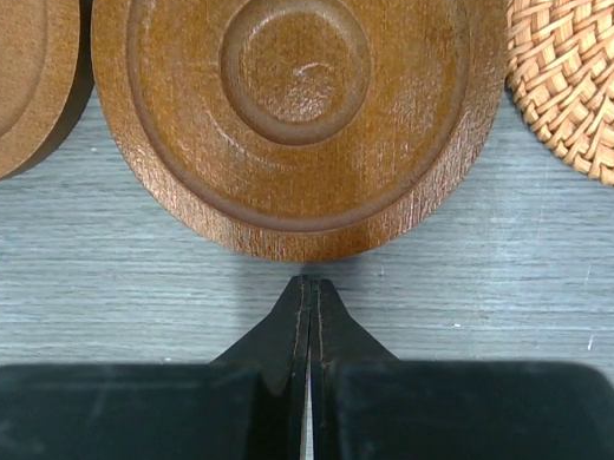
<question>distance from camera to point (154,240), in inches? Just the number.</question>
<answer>6</answer>
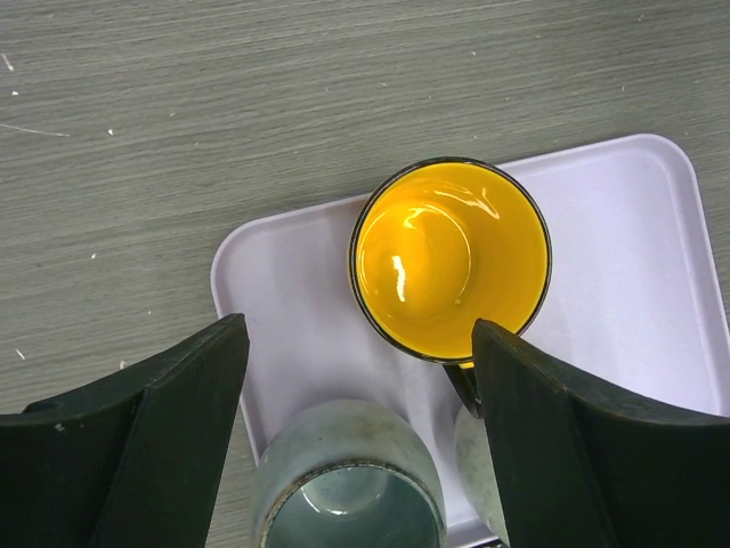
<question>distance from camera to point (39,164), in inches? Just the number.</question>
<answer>10</answer>
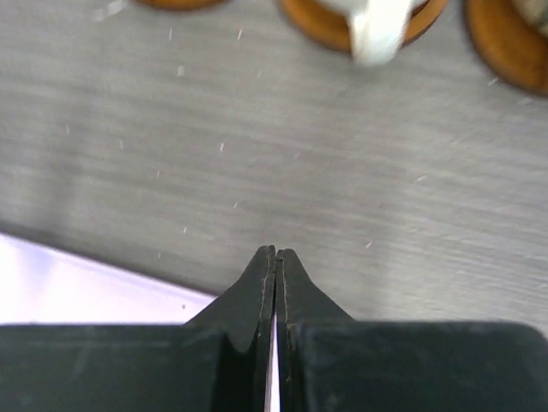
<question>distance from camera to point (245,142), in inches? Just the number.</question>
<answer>10</answer>
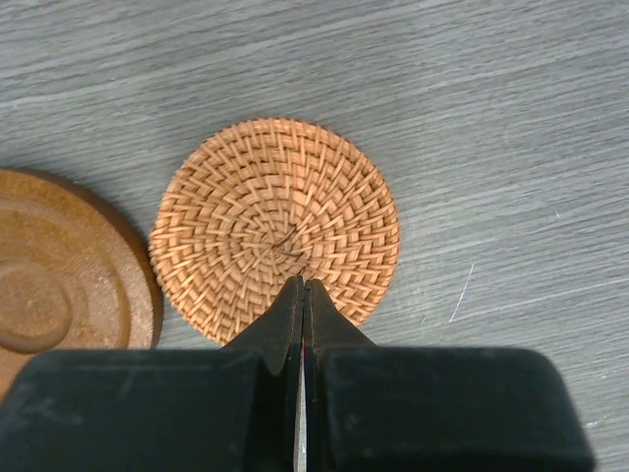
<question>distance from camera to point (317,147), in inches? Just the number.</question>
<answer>6</answer>
